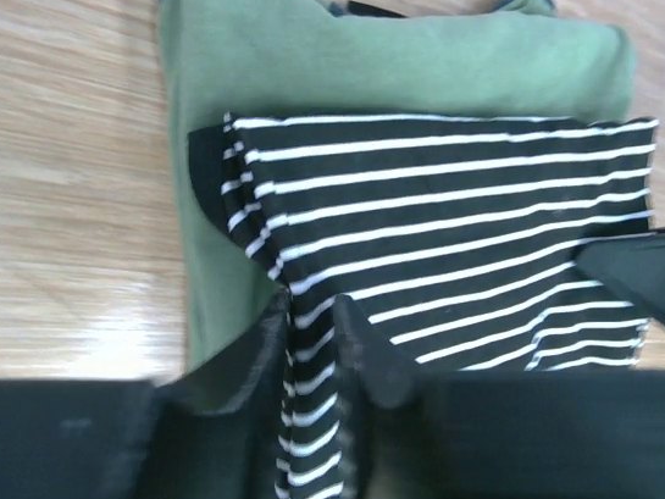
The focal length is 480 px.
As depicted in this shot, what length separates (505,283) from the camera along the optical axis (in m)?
0.187

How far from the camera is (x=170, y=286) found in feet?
0.628

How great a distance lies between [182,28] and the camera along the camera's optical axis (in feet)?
0.449

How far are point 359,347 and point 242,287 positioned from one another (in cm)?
8.9

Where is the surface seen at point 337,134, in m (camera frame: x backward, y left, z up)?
(-0.151, -0.002, 0.036)

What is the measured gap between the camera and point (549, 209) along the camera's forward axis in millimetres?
193

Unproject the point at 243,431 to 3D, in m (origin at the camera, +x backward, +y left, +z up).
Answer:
(-0.048, 0.009, -0.018)

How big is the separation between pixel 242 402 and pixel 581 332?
0.192 m

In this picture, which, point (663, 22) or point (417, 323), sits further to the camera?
point (663, 22)

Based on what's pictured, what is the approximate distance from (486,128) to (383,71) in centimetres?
4.6

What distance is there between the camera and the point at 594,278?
20.1cm

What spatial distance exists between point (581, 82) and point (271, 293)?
0.517 feet

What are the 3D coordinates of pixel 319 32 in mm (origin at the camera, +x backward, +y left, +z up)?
(-146, 4, 67)

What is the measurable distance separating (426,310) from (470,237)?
1.25 inches

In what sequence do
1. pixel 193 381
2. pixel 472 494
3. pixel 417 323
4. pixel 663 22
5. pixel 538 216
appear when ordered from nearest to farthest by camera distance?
pixel 472 494 < pixel 193 381 < pixel 417 323 < pixel 538 216 < pixel 663 22

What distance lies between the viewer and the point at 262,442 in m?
0.065

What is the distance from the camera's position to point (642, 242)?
0.627ft

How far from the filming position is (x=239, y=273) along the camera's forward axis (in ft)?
0.584

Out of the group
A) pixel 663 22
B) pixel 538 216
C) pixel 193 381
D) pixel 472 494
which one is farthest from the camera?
pixel 663 22

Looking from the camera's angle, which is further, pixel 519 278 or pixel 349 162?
pixel 519 278

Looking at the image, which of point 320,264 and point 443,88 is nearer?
point 320,264

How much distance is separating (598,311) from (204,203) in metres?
0.174

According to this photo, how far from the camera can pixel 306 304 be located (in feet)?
0.485
